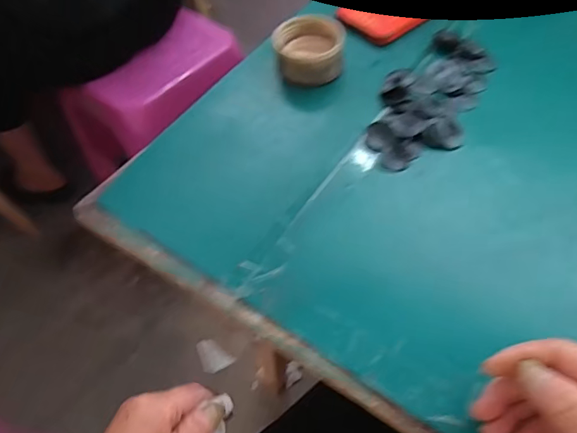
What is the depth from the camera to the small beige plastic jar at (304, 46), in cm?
44.2
